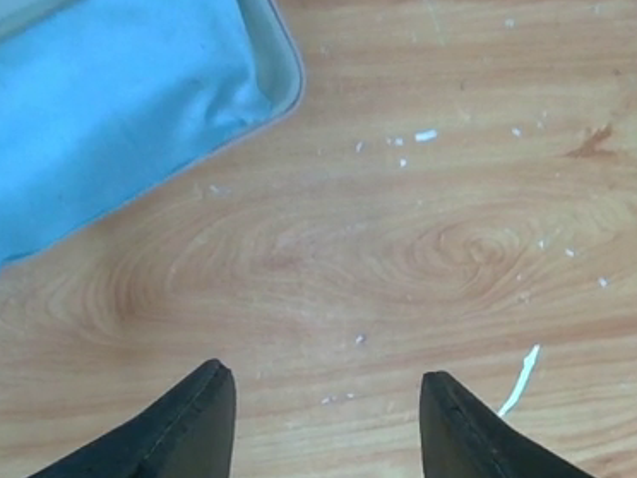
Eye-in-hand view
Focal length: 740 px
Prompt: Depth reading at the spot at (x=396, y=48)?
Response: I'd estimate 26.9 centimeters.

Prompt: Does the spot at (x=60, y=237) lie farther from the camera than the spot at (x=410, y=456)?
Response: no

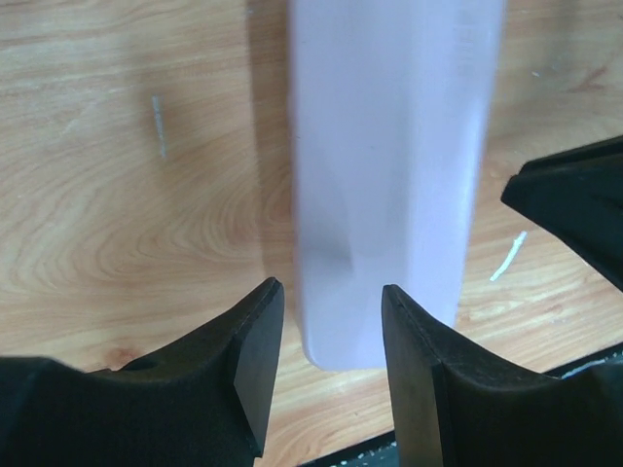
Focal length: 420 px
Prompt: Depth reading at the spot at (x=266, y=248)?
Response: I'd estimate 19.0 centimeters.

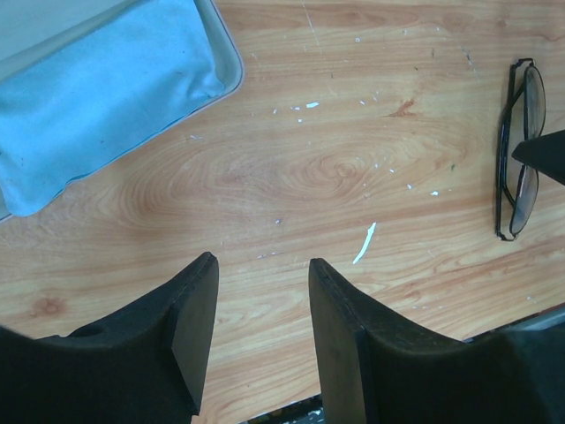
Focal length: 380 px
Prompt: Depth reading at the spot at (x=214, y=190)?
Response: I'd estimate 23.1 centimeters.

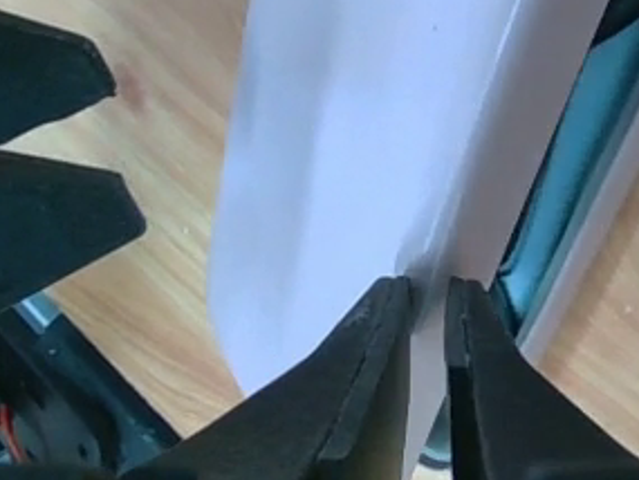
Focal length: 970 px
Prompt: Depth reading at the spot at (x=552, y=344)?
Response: I'd estimate 19.2 centimeters.

